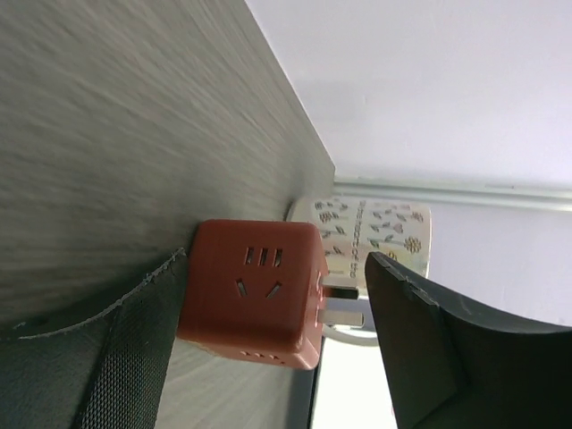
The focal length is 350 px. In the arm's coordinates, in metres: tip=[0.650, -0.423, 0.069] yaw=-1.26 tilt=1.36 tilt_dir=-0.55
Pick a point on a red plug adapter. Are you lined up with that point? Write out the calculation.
Red plug adapter: pixel (255, 304)
Spot straight below the gripper: (278, 259)
Error right in the picture ≈ -0.016 m
Error up in the picture ≈ -0.014 m
Picture right, in the arm's axes = (cos(yaw), sin(yaw)) = (cos(-1.26), sin(-1.26)) = (0.306, -0.952)
Picture up, in the arm's axes = (-sin(yaw), cos(yaw)) = (0.952, 0.306)
Move = error right × picture right + error up × picture up = -0.016 × (0.306, -0.952) + (-0.014) × (0.952, 0.306) = (-0.018, 0.011) m
New position = tip + move = (0.650, -0.423) + (-0.018, 0.011) = (0.632, -0.412) m
Distance to move = √((-0.018)² + 0.011²) = 0.021 m
Lined up (within 0.02 m)? 0.021 ≥ 0.02, so no
